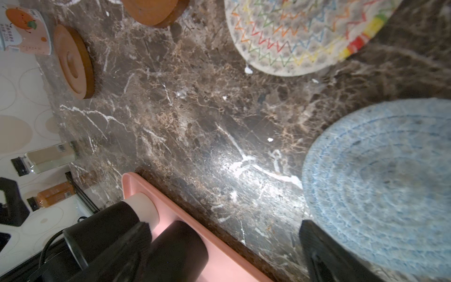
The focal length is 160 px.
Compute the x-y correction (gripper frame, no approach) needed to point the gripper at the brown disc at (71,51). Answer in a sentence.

Adjust 25.4 cm to the left and 9.3 cm up.

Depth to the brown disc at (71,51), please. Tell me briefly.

Depth: 26.3 cm.

